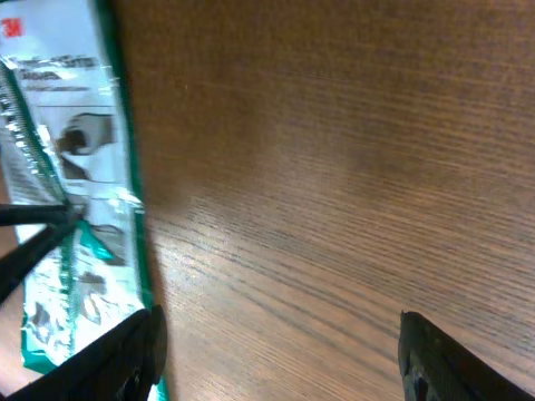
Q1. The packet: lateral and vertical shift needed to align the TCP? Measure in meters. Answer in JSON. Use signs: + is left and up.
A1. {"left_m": 0.144, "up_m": 0.063}

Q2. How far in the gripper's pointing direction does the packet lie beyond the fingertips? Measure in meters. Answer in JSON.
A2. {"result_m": 0.154}

